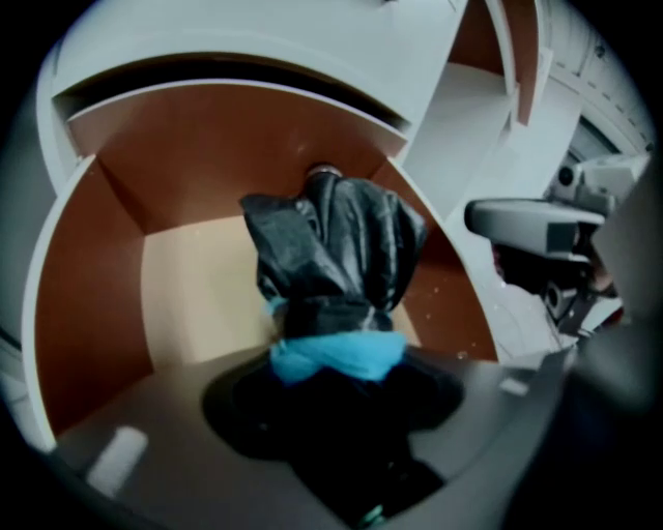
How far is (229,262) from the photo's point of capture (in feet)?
0.434

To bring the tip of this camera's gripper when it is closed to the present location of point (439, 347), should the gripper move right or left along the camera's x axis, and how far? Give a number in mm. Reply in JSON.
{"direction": "right", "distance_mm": 124}

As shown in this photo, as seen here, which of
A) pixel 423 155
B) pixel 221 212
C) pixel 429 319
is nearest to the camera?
pixel 221 212

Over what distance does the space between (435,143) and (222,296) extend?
0.796 m

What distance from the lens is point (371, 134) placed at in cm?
12.6

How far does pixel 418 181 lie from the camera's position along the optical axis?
57.9 centimetres

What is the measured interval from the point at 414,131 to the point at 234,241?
24.3 cm

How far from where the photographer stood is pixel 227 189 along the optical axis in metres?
0.118

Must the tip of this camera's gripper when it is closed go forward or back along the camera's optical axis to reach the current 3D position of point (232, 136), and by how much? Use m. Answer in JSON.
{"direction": "back", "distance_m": 0.030}

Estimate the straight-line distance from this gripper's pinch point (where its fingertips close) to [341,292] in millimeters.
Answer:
49

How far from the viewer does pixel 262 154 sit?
0.347 feet

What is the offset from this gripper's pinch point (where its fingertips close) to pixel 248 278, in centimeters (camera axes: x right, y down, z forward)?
(-8.7, -4.0, 2.5)

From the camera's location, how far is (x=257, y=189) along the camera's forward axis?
0.135 meters

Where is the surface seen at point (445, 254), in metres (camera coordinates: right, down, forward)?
(0.115, -0.011, 0.138)

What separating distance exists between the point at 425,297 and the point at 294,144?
0.207 meters

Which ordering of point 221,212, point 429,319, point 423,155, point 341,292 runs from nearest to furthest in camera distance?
point 341,292, point 221,212, point 429,319, point 423,155

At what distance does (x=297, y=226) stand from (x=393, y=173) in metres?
0.150

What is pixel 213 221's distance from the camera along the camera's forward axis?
138 mm

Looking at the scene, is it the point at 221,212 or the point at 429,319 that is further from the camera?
the point at 429,319

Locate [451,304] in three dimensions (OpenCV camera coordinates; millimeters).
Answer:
(127, 43, 141)

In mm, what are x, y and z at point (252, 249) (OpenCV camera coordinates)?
(-81, -15, 148)

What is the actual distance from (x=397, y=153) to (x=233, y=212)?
204mm

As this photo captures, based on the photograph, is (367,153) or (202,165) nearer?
(202,165)

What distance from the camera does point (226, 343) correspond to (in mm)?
106

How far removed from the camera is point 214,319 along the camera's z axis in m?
0.109

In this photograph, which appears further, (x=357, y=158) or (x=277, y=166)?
(x=357, y=158)

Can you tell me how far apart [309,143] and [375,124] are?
0.068 meters
